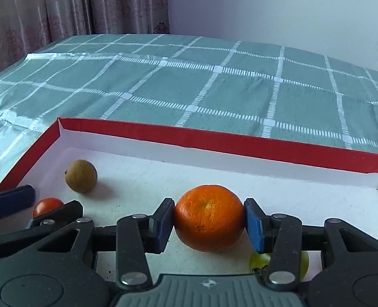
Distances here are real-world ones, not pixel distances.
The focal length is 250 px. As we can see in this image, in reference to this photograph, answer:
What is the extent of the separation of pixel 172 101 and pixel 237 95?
0.266 ft

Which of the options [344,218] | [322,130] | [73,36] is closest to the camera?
[344,218]

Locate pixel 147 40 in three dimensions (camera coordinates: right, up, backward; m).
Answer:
(-0.091, 0.237, -0.492)

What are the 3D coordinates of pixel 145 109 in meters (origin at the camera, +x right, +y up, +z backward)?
(-0.052, 0.051, -0.290)

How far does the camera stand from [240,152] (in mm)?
197

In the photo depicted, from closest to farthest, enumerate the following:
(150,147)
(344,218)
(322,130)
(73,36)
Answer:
(344,218), (150,147), (322,130), (73,36)

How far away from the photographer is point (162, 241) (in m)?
0.098

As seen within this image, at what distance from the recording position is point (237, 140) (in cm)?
19.4

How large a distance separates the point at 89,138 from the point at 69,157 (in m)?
0.029

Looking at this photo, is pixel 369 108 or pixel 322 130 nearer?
pixel 322 130

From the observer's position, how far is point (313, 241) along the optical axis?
82 millimetres

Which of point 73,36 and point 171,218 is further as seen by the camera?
point 73,36

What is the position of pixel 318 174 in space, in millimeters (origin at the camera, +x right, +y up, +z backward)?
(106, -19, -188)

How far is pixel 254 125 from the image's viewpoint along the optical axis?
261 mm

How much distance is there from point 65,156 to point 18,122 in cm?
13.2

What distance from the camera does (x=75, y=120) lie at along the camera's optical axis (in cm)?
22.2

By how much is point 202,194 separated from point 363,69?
0.462 metres

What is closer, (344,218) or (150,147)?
(344,218)

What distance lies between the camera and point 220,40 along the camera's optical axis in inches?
18.74

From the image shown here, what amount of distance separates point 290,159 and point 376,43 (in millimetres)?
862

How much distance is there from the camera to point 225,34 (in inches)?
41.01

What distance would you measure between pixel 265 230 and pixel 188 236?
0.151 feet

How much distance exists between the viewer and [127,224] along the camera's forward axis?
0.298 ft
